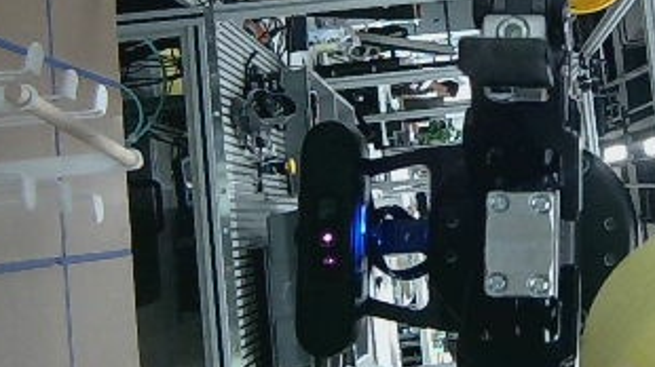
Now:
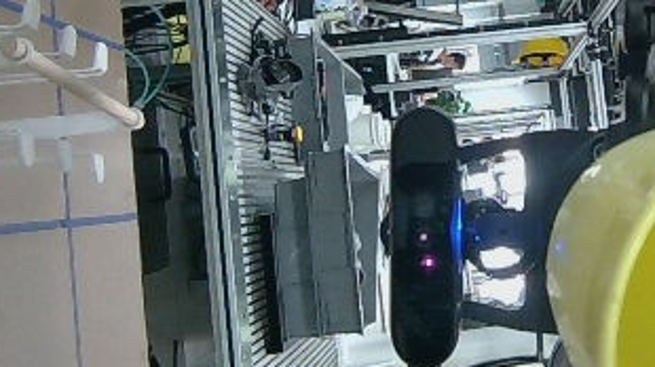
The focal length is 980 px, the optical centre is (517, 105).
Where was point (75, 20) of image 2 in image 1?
[72, 57]
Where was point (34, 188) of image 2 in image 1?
[32, 227]
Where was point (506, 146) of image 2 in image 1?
moved
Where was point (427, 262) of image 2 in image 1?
moved
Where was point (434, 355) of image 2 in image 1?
moved
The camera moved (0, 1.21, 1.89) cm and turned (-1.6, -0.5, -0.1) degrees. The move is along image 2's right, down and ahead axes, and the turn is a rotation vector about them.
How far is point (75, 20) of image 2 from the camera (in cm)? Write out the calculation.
Match in image 1: (72, 57)
Lens distortion: small
Corrected for the turn = (72, 57) rotated by (1.6, 0.5, 0.1) degrees = (82, 29)
Shift in y = 29 - 20 = 9 px, too small to triangulate
Depth ≈ 123.4 cm
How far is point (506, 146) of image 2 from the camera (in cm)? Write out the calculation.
Match in image 1: it moved, so can't triangulate
Depth ≈ 33.7 cm
